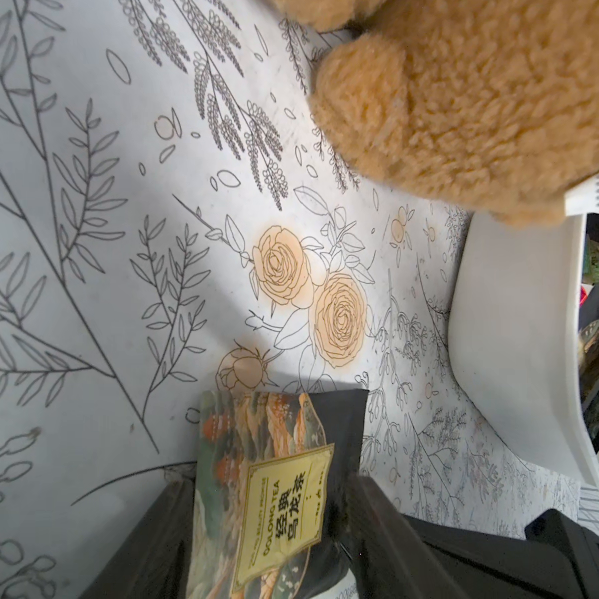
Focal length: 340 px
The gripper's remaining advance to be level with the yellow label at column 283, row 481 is 0.014 metres.
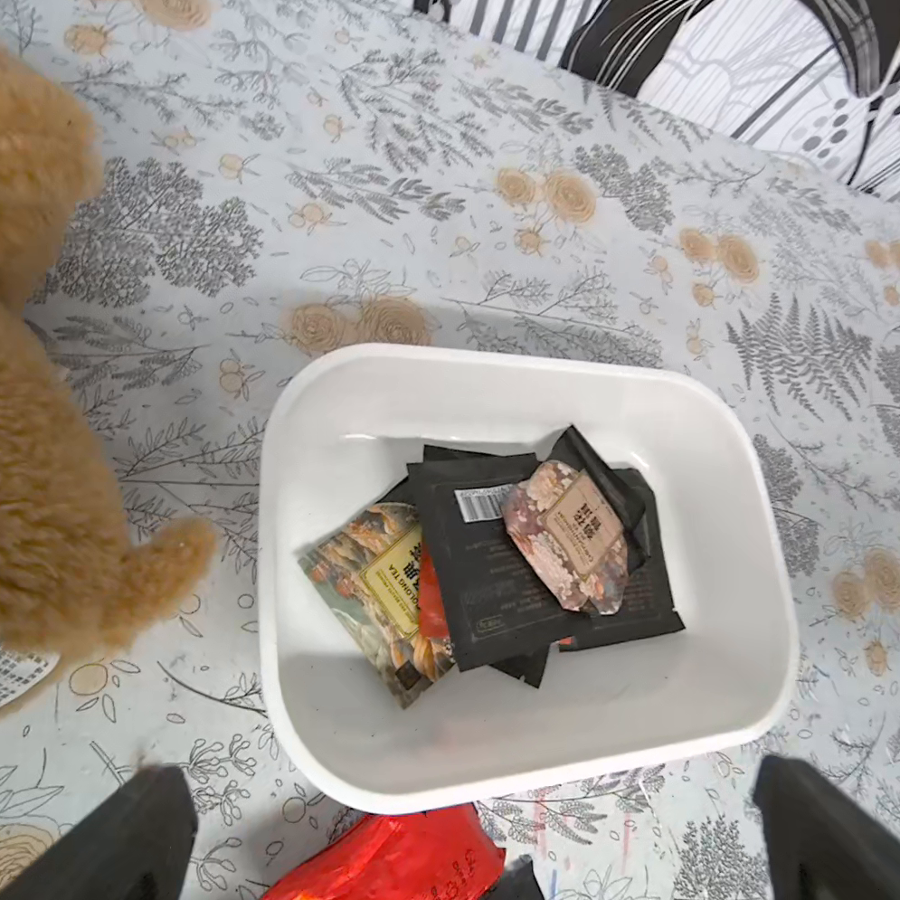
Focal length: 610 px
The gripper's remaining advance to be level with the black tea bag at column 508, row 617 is 0.153 metres.
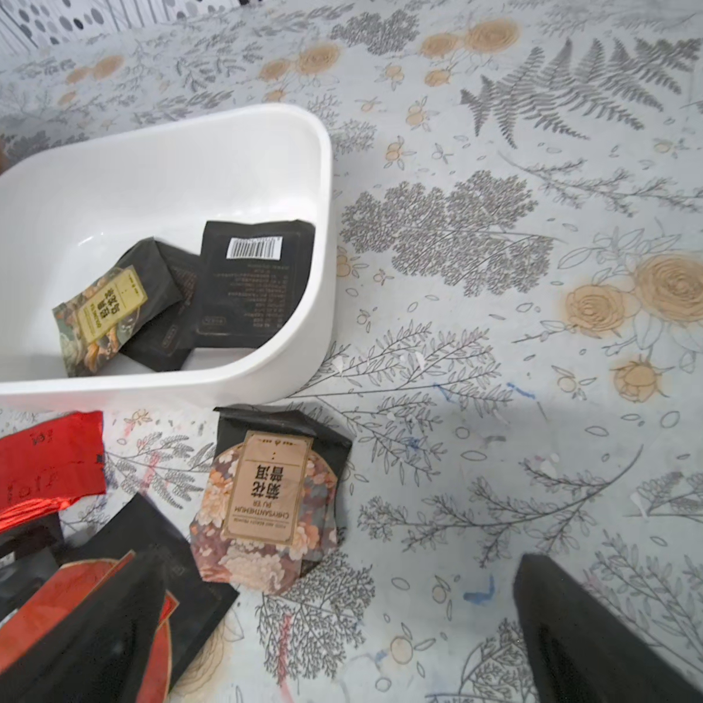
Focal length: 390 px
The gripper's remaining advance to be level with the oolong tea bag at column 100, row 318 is 0.182 metres.
